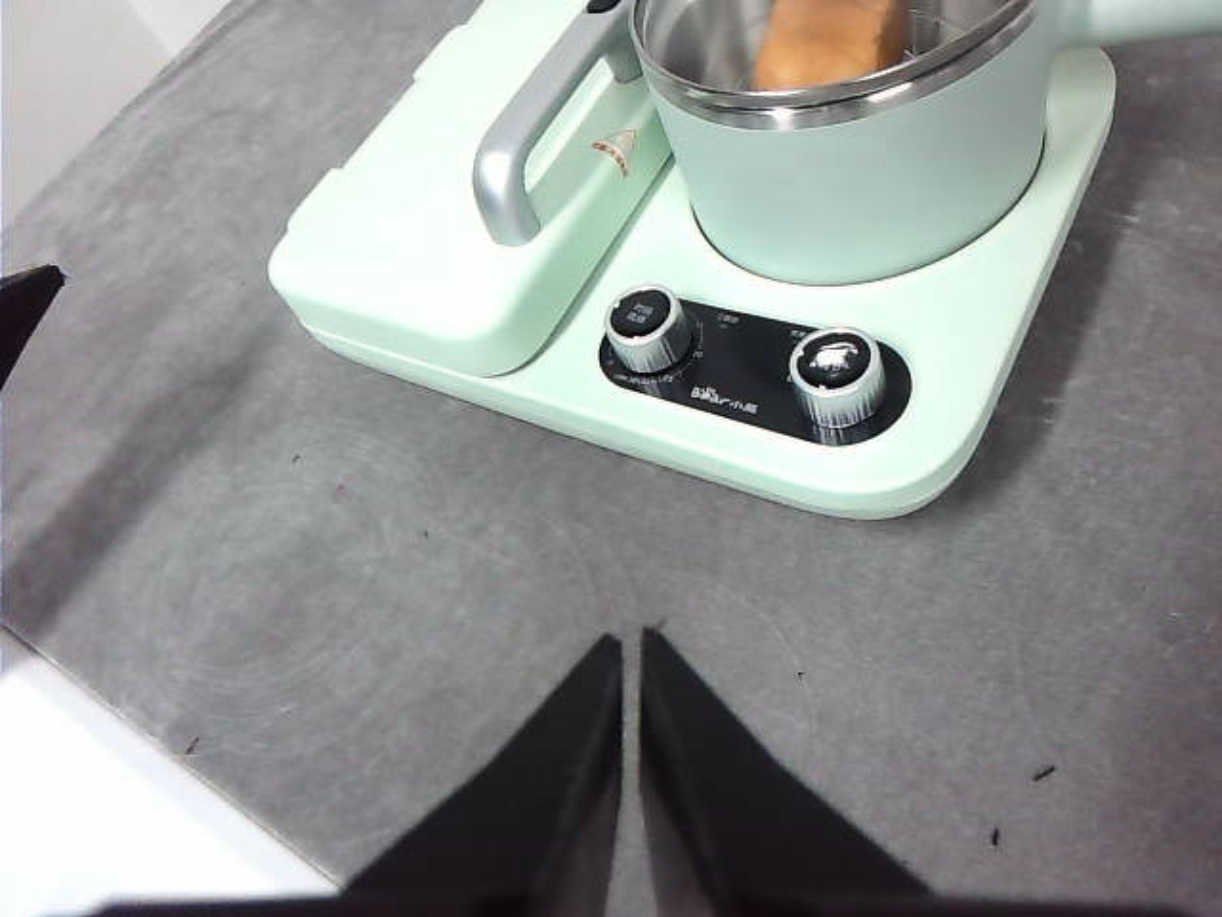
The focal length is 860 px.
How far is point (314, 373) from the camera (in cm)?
52.3
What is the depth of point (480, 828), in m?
0.075
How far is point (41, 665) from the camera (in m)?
0.465
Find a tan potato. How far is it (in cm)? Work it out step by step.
Pixel: (821, 42)
Endpoints: (762, 44), (905, 44)
Size in the image = 905 − 762 = 143 px
Physical size ≈ 5.3 cm
Distance from the camera = focal length × physical size / size in the image = 860 × 5.3 / 143 = 31.9 cm
